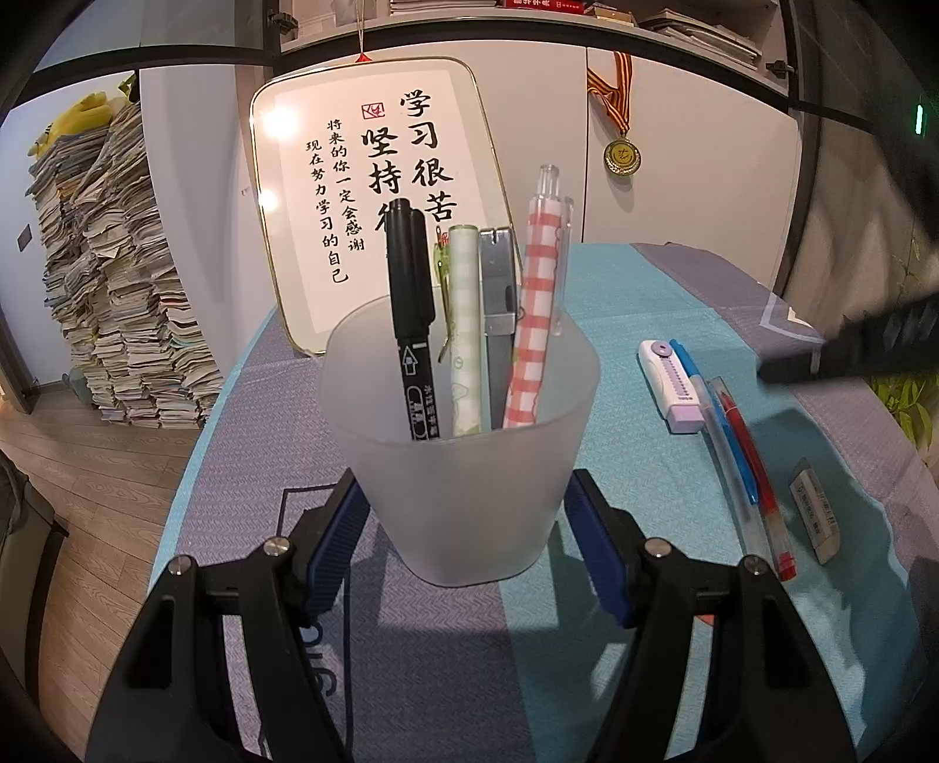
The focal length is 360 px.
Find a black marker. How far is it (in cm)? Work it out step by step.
Location: (410, 328)
Endpoints: (392, 321), (435, 316)
Apparent size = √((435 - 392)² + (321 - 316)²) = 43 px
Real size ≈ 1.3 cm
Depth = focal length · real size / apparent size = 360 · 1.3 / 43 = 10.9 cm
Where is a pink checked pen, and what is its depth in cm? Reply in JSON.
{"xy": [537, 310], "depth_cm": 9.3}
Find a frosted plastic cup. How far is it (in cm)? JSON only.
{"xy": [463, 469], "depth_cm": 7.4}
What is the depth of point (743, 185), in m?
0.483
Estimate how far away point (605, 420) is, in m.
0.195
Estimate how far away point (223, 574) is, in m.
0.063
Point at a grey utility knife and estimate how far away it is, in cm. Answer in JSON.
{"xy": [496, 306], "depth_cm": 10.3}
